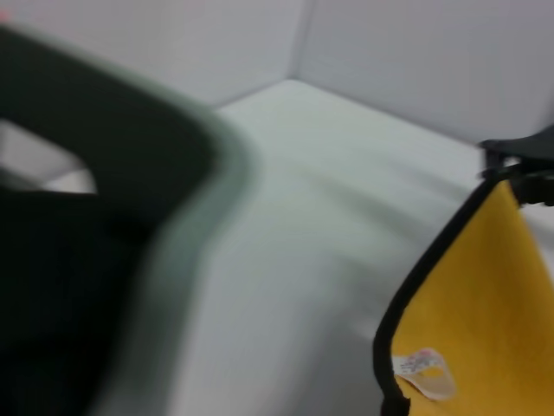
how much farther the spot at x=215, y=316 is than the spot at x=39, y=328: 0.228 m
measured depth of the spot at x=316, y=302: 0.394 m
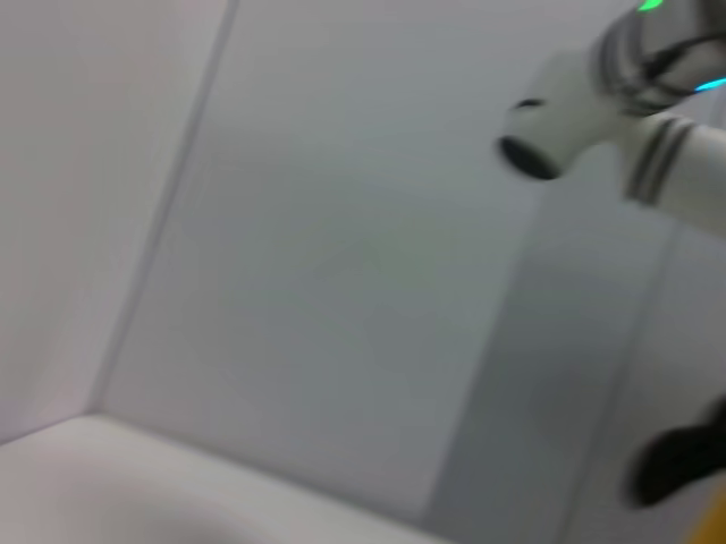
how much farther the spot at x=598, y=438 is than the spot at x=344, y=134: 0.511 m
measured depth of the spot at x=377, y=278: 0.702 m
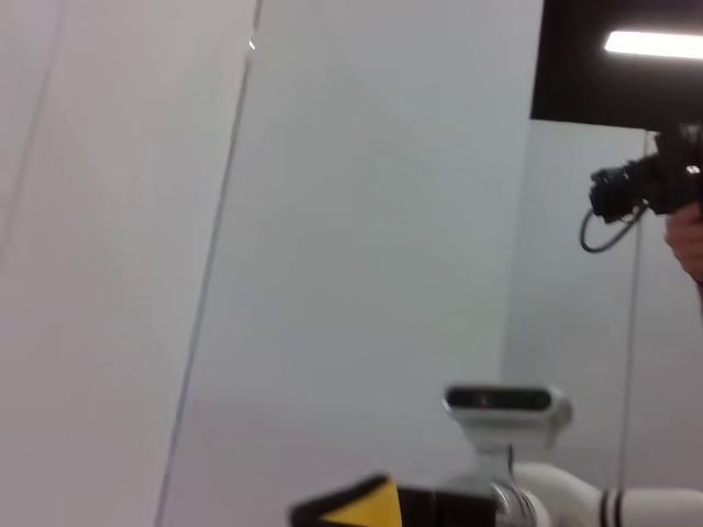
how much farther the spot at x=693, y=108 is than the spot at x=84, y=370: 3.110 m
measured depth of the spot at x=219, y=336: 0.812 m
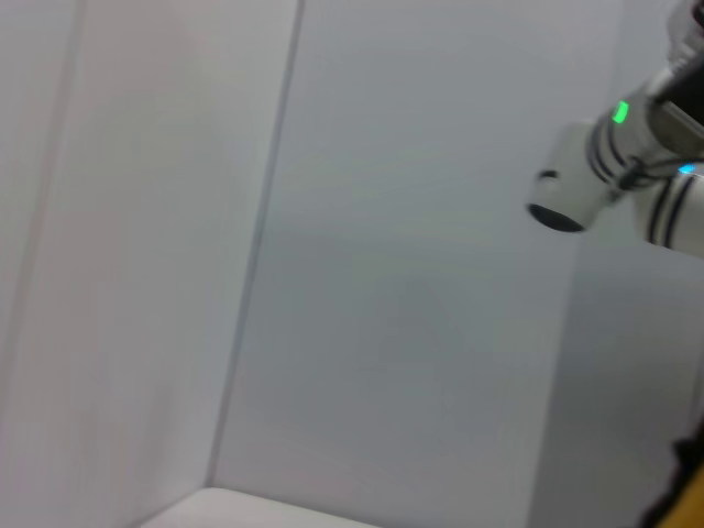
measured depth of the spot at x=173, y=488: 0.713 m
